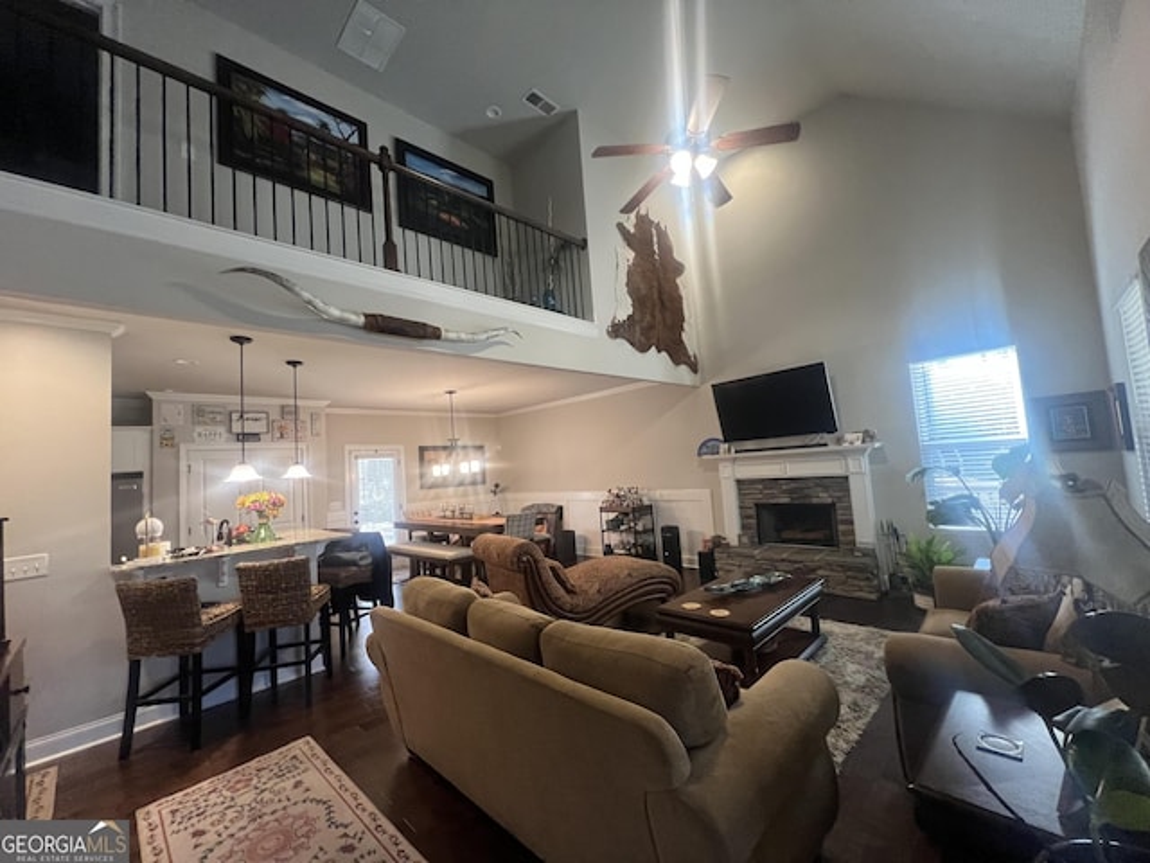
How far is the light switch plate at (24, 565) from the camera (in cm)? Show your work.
Edges: (4, 570), (49, 564)
Actual size: about 25.4 cm
Size in the image = sqrt((49 - 4)^2 + (570 - 564)^2) = 45 px
Focal length: about 470 px
Distance = focal length * actual size / size in the image = 470 * 25.4 / 45 = 265.3 cm
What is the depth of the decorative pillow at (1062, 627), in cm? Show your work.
Edges: (1071, 584), (1066, 660)
Actual size: about 32.0 cm
Size in the image = sqrt((1071 - 1066)^2 + (660 - 584)^2) = 76 px
Distance = focal length * actual size / size in the image = 470 * 32.0 / 76 = 197.9 cm
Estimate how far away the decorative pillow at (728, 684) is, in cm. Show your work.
Edges: (716, 660), (732, 706)
Actual size: about 17.4 cm
Size in the image = sqrt((732 - 716)^2 + (706 - 660)^2) = 49 px
Distance = focal length * actual size / size in the image = 470 * 17.4 / 49 = 166.9 cm
